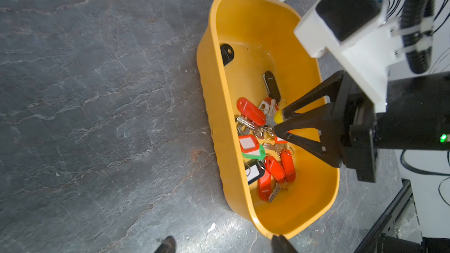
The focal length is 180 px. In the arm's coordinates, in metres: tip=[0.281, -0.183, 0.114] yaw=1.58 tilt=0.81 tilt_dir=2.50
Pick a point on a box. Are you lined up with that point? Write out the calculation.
Box: at (288, 22)
Going straight down, the gripper lands at: (169, 208)
Gap right in the image ≈ 0.130 m
Gap up in the image ≈ 0.215 m
Image right, in the arm's axes = (cos(yaw), sin(yaw)) = (cos(1.58), sin(1.58)) = (-0.009, 1.000)
Image up, in the arm's axes = (-sin(yaw), cos(yaw)) = (-1.000, -0.009)
Move = gap right · image right + gap up · image up = 0.130 · (-0.009, 1.000) + 0.215 · (-1.000, -0.009) = (-0.216, 0.128) m
Target = tip + move = (0.281, -0.183) + (-0.216, 0.128) = (0.065, -0.055) m
Length of the move = √((-0.216)² + 0.128²) = 0.251 m
Lined up (within 0.02 m)? 0.251 ≥ 0.02, so no
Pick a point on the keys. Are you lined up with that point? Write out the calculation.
Keys: at (260, 146)
Going straight down, the gripper lands at: (169, 208)
Gap right in the image ≈ 0.123 m
Gap up in the image ≈ 0.067 m
Image right, in the arm's axes = (cos(yaw), sin(yaw)) = (cos(1.58), sin(1.58)) = (-0.009, 1.000)
Image up, in the arm's axes = (-sin(yaw), cos(yaw)) = (-1.000, -0.009)
Move = gap right · image right + gap up · image up = 0.123 · (-0.009, 1.000) + 0.067 · (-1.000, -0.009) = (-0.068, 0.122) m
Target = tip + move = (0.281, -0.183) + (-0.068, 0.122) = (0.213, -0.061) m
Length of the move = √((-0.068)² + 0.122²) = 0.140 m
Lined up (within 0.02 m)? 0.140 ≥ 0.02, so no
